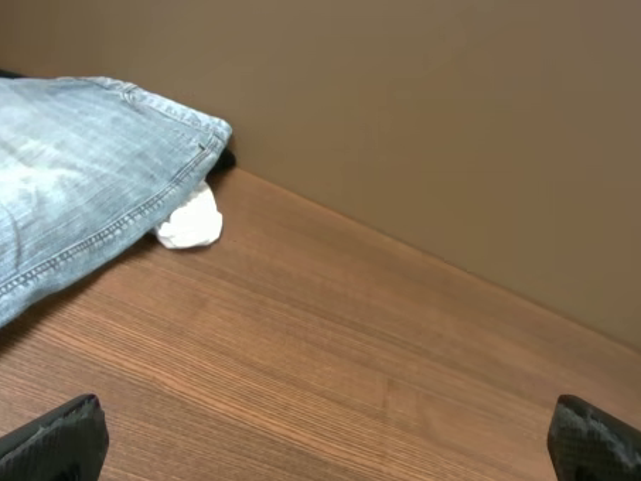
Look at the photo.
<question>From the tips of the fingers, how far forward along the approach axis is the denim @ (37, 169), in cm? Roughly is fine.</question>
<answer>roughly 27 centimeters</answer>
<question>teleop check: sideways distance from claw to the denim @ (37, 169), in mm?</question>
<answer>226 millimeters to the left</answer>
